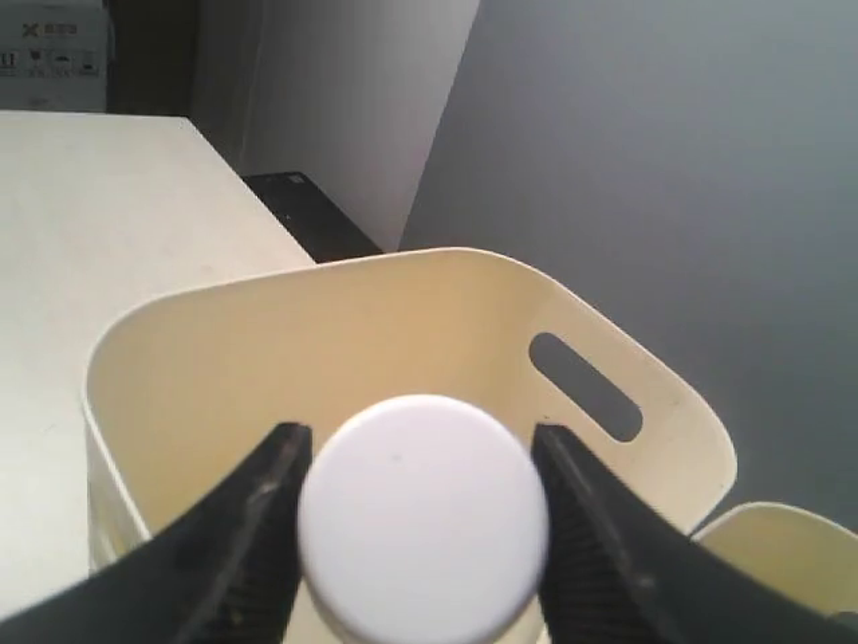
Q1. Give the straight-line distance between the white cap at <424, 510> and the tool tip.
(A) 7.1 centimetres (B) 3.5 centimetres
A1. B

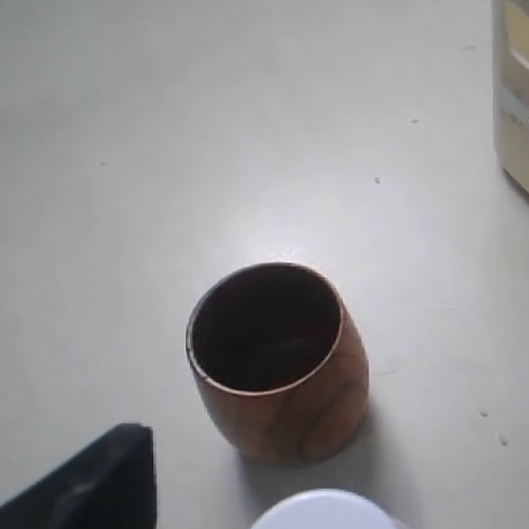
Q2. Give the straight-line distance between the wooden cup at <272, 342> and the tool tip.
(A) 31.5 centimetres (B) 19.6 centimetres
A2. B

